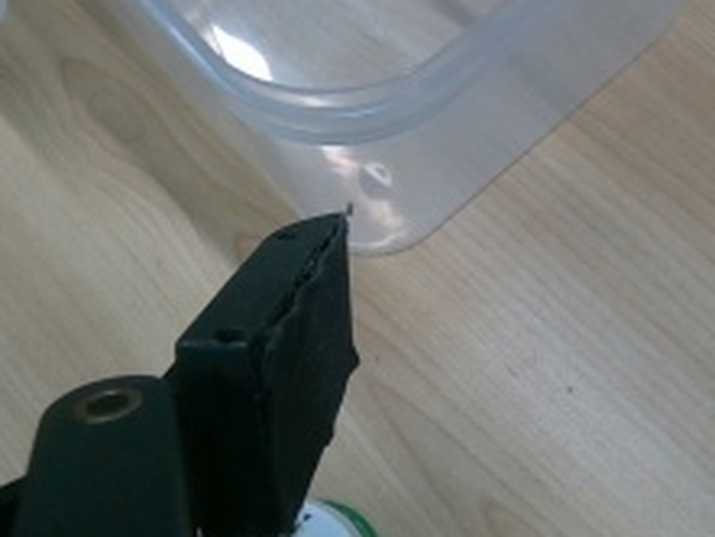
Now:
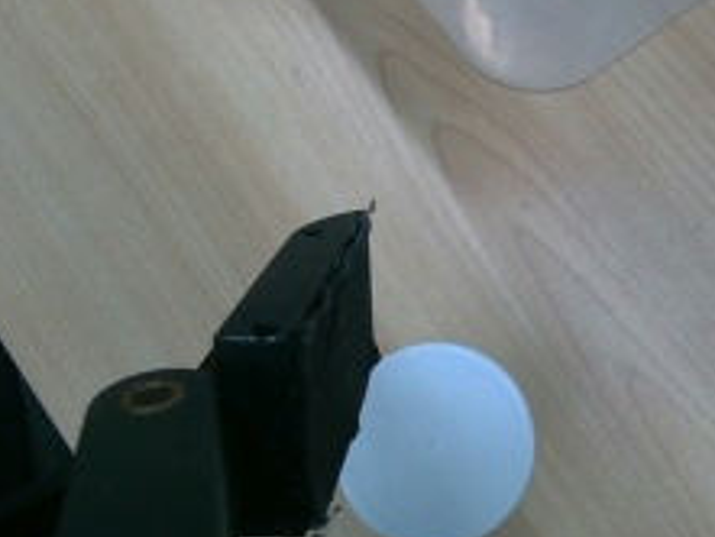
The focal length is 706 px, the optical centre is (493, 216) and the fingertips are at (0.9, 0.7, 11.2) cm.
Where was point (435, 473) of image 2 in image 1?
out of view
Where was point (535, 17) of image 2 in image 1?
[367, 194]
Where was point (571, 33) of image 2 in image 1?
[402, 202]
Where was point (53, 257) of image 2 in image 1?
out of view
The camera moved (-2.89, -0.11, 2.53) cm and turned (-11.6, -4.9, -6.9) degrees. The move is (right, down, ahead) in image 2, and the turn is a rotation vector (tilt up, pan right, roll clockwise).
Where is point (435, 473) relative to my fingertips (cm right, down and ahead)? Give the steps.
In image 1: out of view, so can't triangulate
Depth by eye ≈ 14.0 cm
Right of the camera = (x - centre x) × depth / focal length = (435 - 493) × 14.0 / 706 = -1.2 cm
Down from the camera = (y - centre y) × depth / focal length = (473 - 216) × 14.0 / 706 = 5.1 cm
From the fingertips = (right, down, depth) - fingertips = (-1.2, 5.1, 14.0) - (0.9, 0.7, 11.2) = (-2.1, 4.4, 2.8) cm
Between the fingers? no
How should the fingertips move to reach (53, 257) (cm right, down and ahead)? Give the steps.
In image 1: out of view, so can't triangulate
Depth by eye ≈ 19.7 cm
Right of the camera = (x - centre x) × depth / focal length = (53 - 493) × 19.7 / 706 = -12.3 cm
Down from the camera = (y - centre y) × depth / focal length = (257 - 216) × 19.7 / 706 = 1.1 cm
From the fingertips = (right, down, depth) - fingertips = (-12.3, 1.1, 19.7) - (0.9, 0.7, 11.2) = (-13.2, 0.4, 8.5) cm
Between the fingers? no
